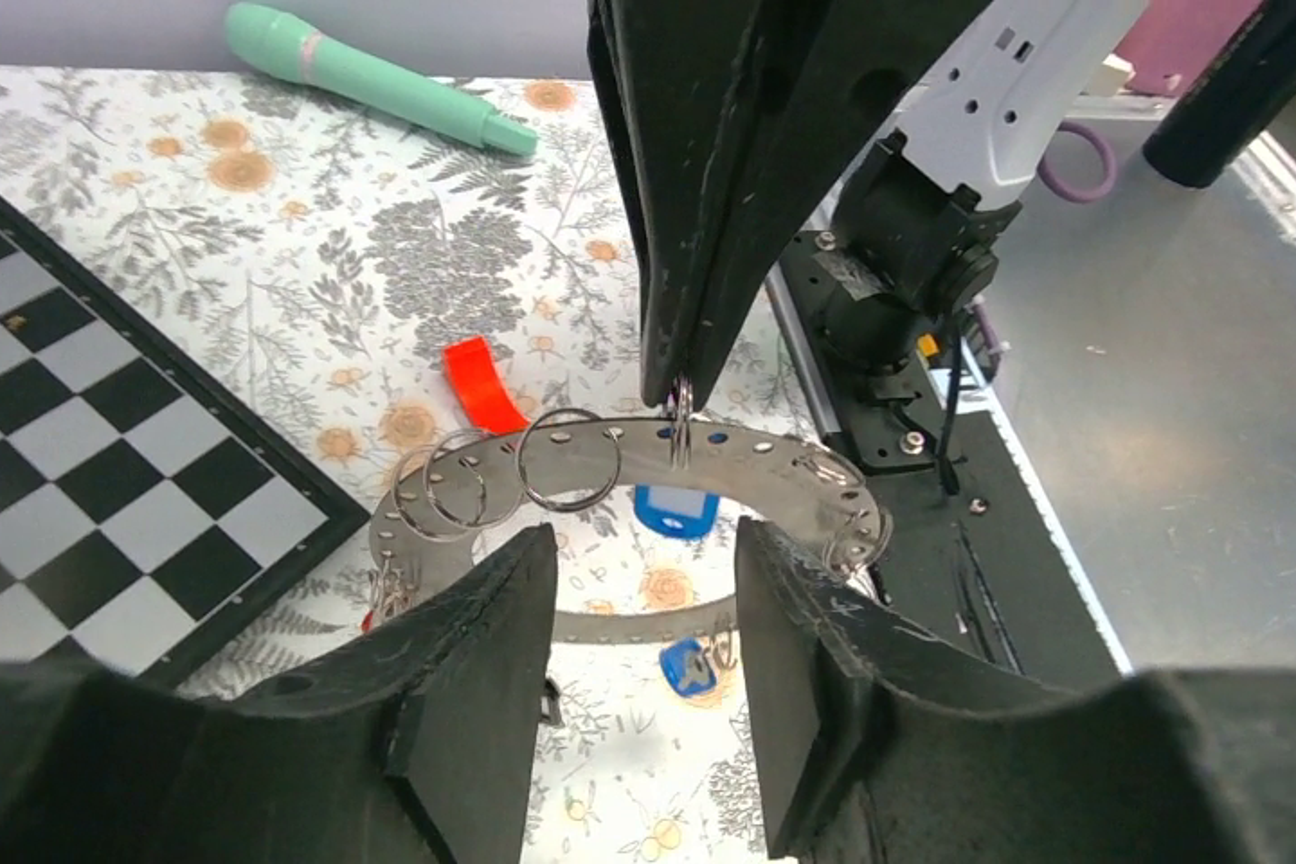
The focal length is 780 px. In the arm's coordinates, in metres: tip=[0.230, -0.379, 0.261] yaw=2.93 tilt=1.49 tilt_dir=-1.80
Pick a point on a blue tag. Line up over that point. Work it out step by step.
Blue tag: pixel (679, 512)
Going straight down, the gripper lands at: (577, 791)
Offset right in the image ~ 0.013 m
Offset up in the image ~ 0.026 m
Image right, in the arm's axes = (cos(yaw), sin(yaw)) = (cos(2.93), sin(2.93)) = (-0.978, 0.210)
Image up, in the arm's axes = (-sin(yaw), cos(yaw)) = (-0.210, -0.978)
Move = offset right * image right + offset up * image up = 0.013 * (-0.978, 0.210) + 0.026 * (-0.210, -0.978) = (-0.018, -0.023) m
Target = tip + move = (0.230, -0.379) + (-0.018, -0.023) = (0.212, -0.402) m
Length of the move = sqrt((-0.018)**2 + (-0.023)**2) = 0.029 m
Lined up to begin with (within 0.02 m)? 0.029 >= 0.02, so no
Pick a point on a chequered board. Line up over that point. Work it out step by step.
Chequered board: pixel (112, 517)
Going straight down, the gripper lands at: (577, 791)
Offset right in the image ~ -0.225 m
Offset up in the image ~ 0.106 m
Image right, in the arm's axes = (cos(yaw), sin(yaw)) = (cos(2.93), sin(2.93)) = (-0.978, 0.210)
Image up, in the arm's axes = (-sin(yaw), cos(yaw)) = (-0.210, -0.978)
Move = offset right * image right + offset up * image up = -0.225 * (-0.978, 0.210) + 0.106 * (-0.210, -0.978) = (0.198, -0.151) m
Target = tip + move = (0.230, -0.379) + (0.198, -0.151) = (0.428, -0.530) m
Length of the move = sqrt(0.198**2 + (-0.151)**2) = 0.249 m
Lined up to begin with (within 0.02 m)? 0.249 >= 0.02, so no
